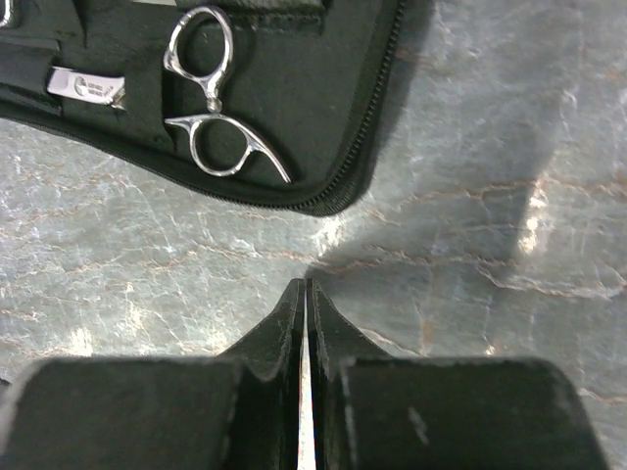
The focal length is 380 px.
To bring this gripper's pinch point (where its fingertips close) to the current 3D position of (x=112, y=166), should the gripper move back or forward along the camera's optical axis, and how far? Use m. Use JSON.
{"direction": "forward", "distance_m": 0.030}

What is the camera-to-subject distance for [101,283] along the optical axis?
0.686 feet

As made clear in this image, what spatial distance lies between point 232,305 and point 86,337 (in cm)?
12.0

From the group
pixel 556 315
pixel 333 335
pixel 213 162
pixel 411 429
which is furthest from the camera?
pixel 213 162

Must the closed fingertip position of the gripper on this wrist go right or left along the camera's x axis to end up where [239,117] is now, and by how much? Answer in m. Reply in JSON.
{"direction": "left", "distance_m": 0.024}

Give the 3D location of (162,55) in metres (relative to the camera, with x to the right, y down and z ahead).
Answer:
(-0.055, -0.066, 0.139)

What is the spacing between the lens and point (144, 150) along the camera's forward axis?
15.4 cm

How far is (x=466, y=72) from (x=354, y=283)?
7.9 centimetres

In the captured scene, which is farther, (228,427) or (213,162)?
(213,162)

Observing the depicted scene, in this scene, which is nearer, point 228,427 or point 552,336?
point 228,427

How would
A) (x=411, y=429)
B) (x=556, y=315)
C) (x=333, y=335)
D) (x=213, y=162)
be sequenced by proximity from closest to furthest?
(x=411, y=429) < (x=333, y=335) < (x=556, y=315) < (x=213, y=162)

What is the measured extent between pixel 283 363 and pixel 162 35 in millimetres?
126

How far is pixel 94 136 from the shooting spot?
0.161 meters

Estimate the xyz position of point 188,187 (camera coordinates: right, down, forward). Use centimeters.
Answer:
(-4.8, -1.9, 14.9)

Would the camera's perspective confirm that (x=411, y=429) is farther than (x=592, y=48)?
No

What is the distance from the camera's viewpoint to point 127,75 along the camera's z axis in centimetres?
14.6

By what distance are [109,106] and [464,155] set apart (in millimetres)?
136

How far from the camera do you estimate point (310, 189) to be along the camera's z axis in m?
0.131

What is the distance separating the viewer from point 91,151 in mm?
182

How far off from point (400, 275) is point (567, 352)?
0.189 ft

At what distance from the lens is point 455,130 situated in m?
0.116

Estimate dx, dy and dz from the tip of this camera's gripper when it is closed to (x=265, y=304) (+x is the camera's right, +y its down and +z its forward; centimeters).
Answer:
(-1.8, 0.9, 1.7)

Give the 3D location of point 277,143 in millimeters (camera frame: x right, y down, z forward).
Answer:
(-12, -32, 133)

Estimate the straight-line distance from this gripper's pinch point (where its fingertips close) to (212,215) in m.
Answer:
0.052

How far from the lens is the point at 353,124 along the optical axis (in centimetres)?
12.1

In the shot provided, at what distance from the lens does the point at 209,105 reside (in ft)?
0.439
